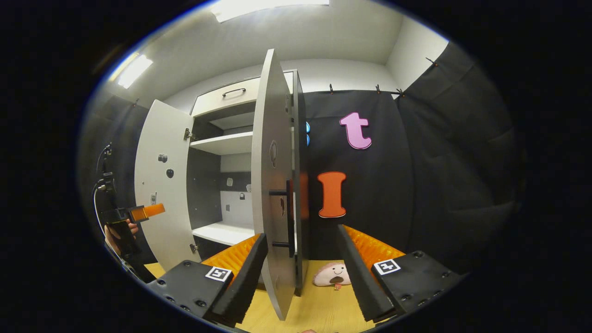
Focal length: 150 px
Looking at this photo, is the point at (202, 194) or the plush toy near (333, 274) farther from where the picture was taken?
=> the point at (202, 194)
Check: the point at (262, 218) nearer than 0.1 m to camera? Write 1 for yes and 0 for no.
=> 0
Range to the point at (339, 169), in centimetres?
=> 89 cm
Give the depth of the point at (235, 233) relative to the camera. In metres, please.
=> 0.58 m
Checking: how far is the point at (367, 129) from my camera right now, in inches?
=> 35 in
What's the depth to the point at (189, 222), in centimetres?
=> 51 cm
